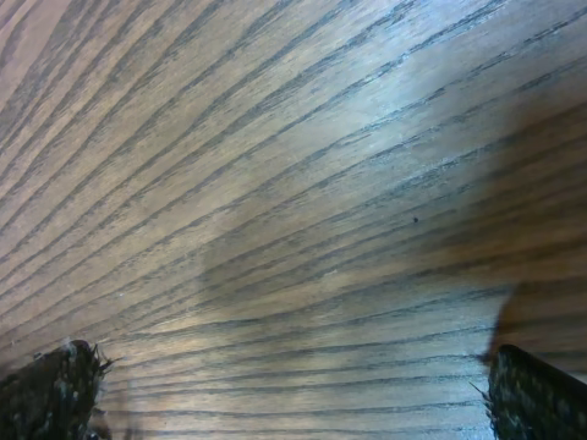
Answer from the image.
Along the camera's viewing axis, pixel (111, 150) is 13.7 cm out.
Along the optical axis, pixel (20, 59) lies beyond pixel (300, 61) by 4.3 cm.
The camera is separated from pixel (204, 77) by 11.4 cm.
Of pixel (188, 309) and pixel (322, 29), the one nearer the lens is pixel (322, 29).
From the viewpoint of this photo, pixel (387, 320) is 11.0 cm away.
